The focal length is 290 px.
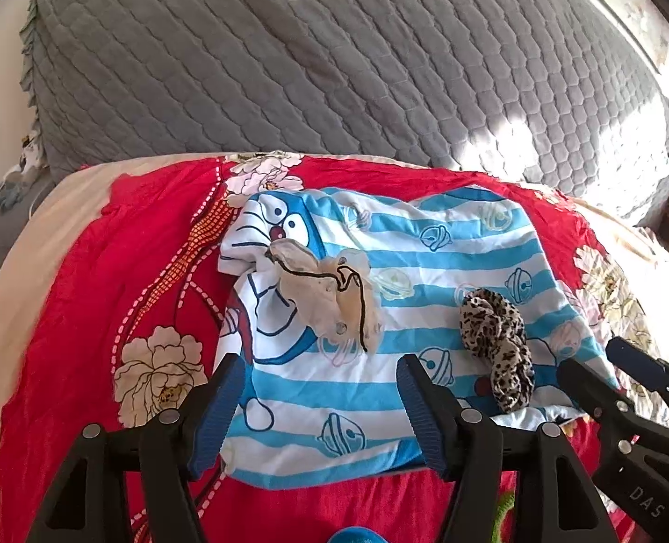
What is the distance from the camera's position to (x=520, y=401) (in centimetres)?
15.3

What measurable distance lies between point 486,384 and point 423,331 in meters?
0.067

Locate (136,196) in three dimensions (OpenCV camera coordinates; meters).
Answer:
(-0.265, -0.105, 0.312)

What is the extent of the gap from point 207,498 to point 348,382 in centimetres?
13.3

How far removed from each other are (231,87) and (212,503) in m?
0.571

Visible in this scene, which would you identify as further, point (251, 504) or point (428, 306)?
point (428, 306)

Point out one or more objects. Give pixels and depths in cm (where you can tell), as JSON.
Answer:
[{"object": "beige sheer scrunchie", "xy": [327, 294]}, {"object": "blue-and-white striped cartoon cloth", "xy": [421, 262], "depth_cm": 25.2}, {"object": "leopard-print scrunchie", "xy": [500, 336], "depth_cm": 18.1}, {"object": "red floral bedspread", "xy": [93, 290]}, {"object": "grey quilted cover", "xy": [327, 57]}]

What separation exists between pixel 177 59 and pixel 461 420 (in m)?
0.537

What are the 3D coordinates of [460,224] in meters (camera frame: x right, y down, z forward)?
(0.127, -0.048, 0.267)

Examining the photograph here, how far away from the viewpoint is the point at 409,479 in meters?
0.160

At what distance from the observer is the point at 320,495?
6.08 inches

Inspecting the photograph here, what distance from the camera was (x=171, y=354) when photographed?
20.0cm

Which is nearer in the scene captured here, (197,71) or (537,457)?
(537,457)

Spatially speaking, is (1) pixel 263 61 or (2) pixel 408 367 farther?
(1) pixel 263 61

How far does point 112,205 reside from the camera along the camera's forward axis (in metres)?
0.295

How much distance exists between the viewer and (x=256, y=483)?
12.2 cm

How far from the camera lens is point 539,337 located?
7.63 inches

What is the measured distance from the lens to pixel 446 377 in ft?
0.627
